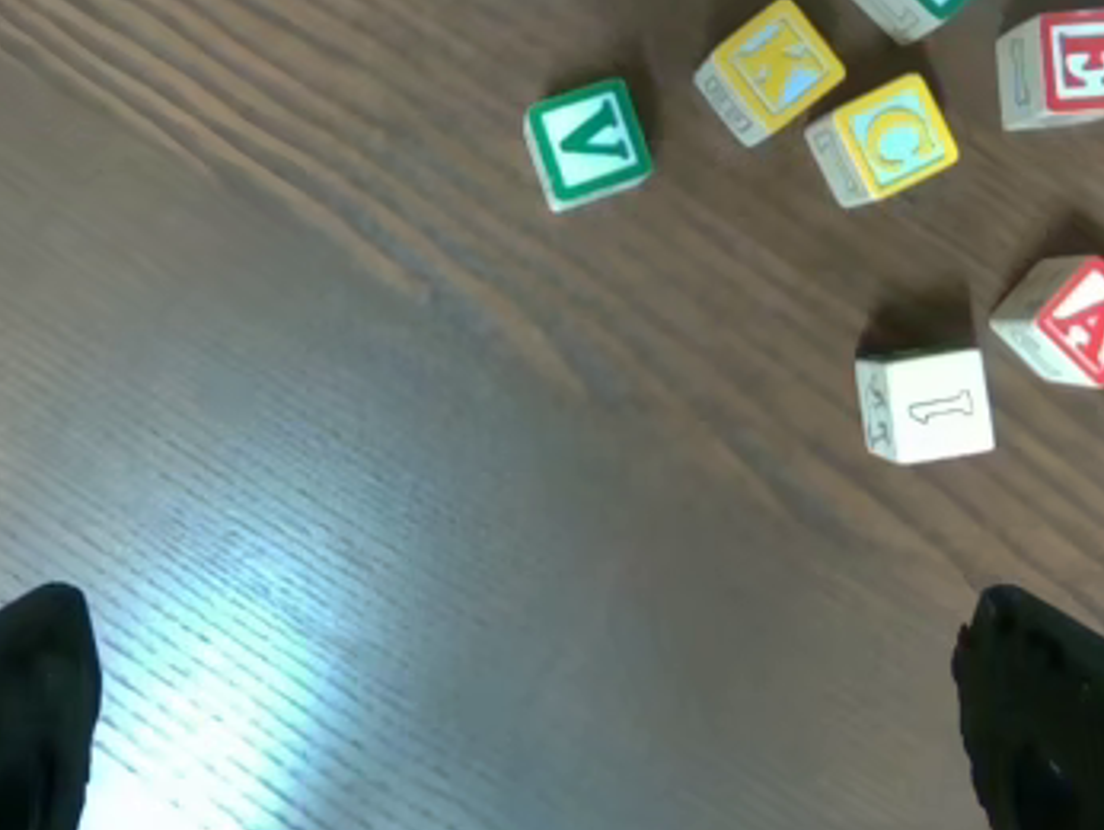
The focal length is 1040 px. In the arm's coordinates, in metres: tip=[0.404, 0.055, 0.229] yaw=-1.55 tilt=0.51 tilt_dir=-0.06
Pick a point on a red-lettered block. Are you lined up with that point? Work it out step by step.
Red-lettered block: at (1073, 317)
Spot straight below the gripper: (480, 424)
Error right in the picture ~ 0.175 m
Error up in the picture ~ 0.035 m
Picture right, in the arm's axes = (cos(yaw), sin(yaw)) = (cos(-1.55), sin(-1.55)) = (0.021, -1.000)
Picture up, in the arm's axes = (-sin(yaw), cos(yaw)) = (1.000, 0.021)
Move = error right * picture right + error up * picture up = 0.175 * (0.021, -1.000) + 0.035 * (1.000, 0.021) = (0.039, -0.174) m
Target = tip + move = (0.404, 0.055) + (0.039, -0.174) = (0.443, -0.119) m
Distance to move = sqrt(0.039**2 + (-0.174)**2) = 0.178 m
Lined up (within 0.02 m)? 0.178 >= 0.02, so no
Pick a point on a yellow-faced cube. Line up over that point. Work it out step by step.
Yellow-faced cube: at (770, 71)
Spot straight below the gripper: (480, 424)
Error right in the picture ~ 0.084 m
Error up in the picture ~ 0.107 m
Picture right, in the arm's axes = (cos(yaw), sin(yaw)) = (cos(-1.55), sin(-1.55)) = (0.021, -1.000)
Picture up, in the arm's axes = (-sin(yaw), cos(yaw)) = (1.000, 0.021)
Move = error right * picture right + error up * picture up = 0.084 * (0.021, -1.000) + 0.107 * (1.000, 0.021) = (0.109, -0.082) m
Target = tip + move = (0.404, 0.055) + (0.109, -0.082) = (0.513, -0.027) m
Distance to move = sqrt(0.109**2 + (-0.082)**2) = 0.136 m
Lined up already (within 0.02 m)? 0.136 >= 0.02, so no
